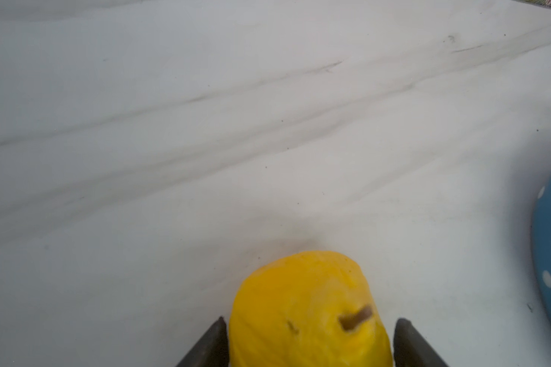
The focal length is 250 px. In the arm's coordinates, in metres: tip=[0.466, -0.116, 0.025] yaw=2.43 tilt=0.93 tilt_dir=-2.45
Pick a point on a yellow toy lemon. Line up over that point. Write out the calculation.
Yellow toy lemon: at (312, 363)
Spot straight below the gripper: (312, 334)
Gap right in the picture ≈ -0.006 m
Gap up in the picture ≈ -0.005 m
Picture right, in the arm's axes = (cos(yaw), sin(yaw)) = (cos(2.43), sin(2.43)) = (-0.757, 0.653)
Picture up, in the arm's axes = (-sin(yaw), cos(yaw)) = (-0.653, -0.757)
Move = gap right × picture right + gap up × picture up = -0.006 × (-0.757, 0.653) + (-0.005) × (-0.653, -0.757) = (0.008, 0.000) m
Goal = tip + move = (0.466, -0.116) + (0.008, 0.000) = (0.474, -0.116) m
Distance to move = √(0.008² + 0.000²) = 0.008 m
Lined up before moving (within 0.02 m)? 0.008 < 0.02, so yes
